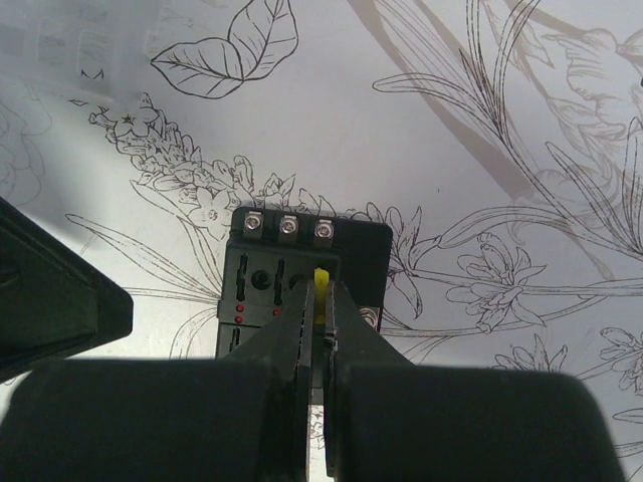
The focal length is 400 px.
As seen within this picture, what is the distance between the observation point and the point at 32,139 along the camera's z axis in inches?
6.70

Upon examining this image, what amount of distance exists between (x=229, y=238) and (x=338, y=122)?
70mm

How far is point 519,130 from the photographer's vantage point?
17.6 centimetres

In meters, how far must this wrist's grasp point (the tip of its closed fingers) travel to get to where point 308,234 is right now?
0.031

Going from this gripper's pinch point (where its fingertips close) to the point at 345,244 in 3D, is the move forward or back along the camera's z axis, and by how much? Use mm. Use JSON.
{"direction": "forward", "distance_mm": 22}

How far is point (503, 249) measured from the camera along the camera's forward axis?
0.181 m

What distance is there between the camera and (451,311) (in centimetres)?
18.3

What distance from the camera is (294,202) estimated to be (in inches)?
6.93

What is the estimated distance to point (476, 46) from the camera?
0.565ft

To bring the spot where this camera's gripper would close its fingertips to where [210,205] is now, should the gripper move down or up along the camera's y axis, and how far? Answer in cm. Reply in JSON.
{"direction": "up", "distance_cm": 3.5}

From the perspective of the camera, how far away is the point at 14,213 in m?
0.085

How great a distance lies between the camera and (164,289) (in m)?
0.178

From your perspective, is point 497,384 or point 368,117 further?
point 368,117

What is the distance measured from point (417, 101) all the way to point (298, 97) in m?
0.052

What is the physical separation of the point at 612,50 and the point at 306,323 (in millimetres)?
186

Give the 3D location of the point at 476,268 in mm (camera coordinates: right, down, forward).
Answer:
(70, 12, 181)

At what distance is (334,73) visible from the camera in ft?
0.563

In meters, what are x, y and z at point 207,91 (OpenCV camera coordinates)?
(-0.051, -0.066, 0.171)

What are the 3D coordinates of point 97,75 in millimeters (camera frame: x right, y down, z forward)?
(-98, -72, 168)

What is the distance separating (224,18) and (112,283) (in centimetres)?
12.4

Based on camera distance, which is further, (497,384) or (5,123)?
(5,123)

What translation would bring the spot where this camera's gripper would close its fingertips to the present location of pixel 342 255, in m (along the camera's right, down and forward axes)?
(0.013, -0.013, 0.020)

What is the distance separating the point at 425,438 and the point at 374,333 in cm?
6.3

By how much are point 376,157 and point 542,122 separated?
0.077 m

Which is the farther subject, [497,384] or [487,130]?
[487,130]
